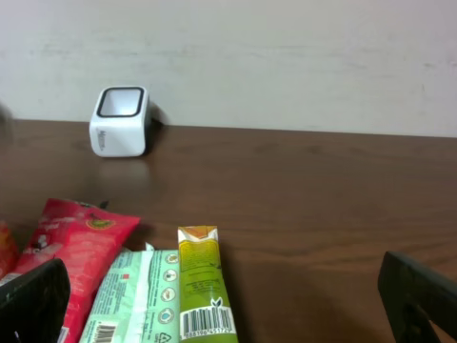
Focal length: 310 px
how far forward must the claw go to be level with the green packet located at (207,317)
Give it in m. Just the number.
0.07
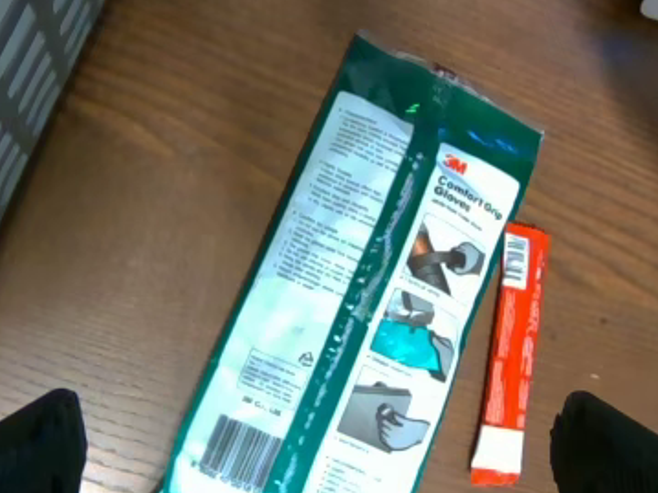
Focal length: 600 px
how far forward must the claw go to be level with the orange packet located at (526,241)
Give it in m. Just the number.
0.26
